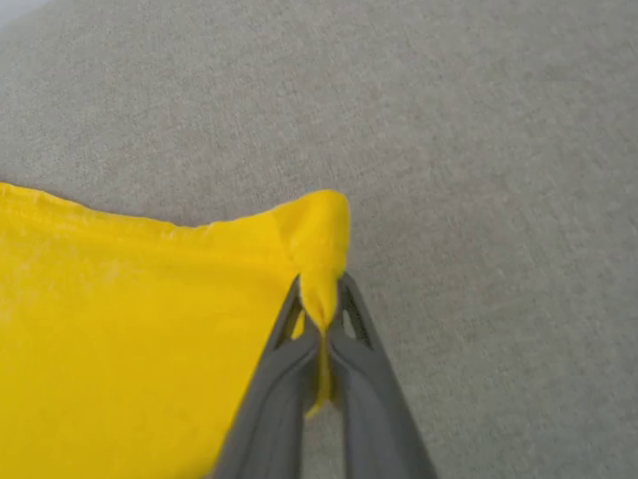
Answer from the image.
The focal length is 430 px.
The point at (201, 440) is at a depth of 164 mm.
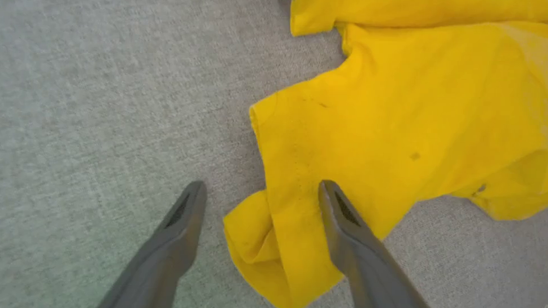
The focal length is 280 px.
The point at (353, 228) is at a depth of 79 mm.
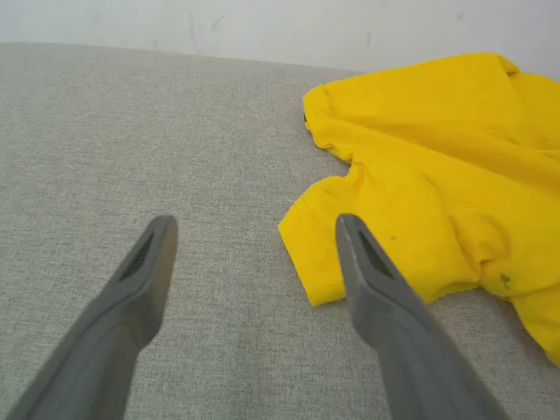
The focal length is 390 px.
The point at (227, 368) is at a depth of 172 mm.
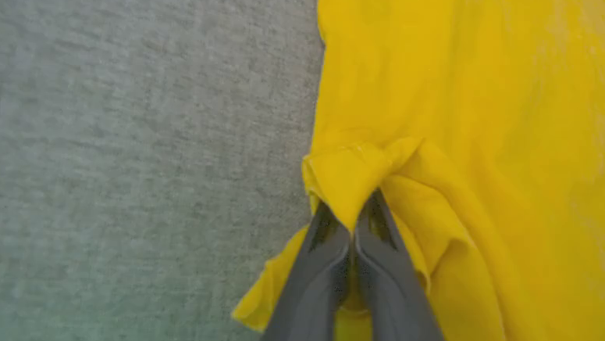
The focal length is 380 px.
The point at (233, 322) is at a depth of 96 mm.
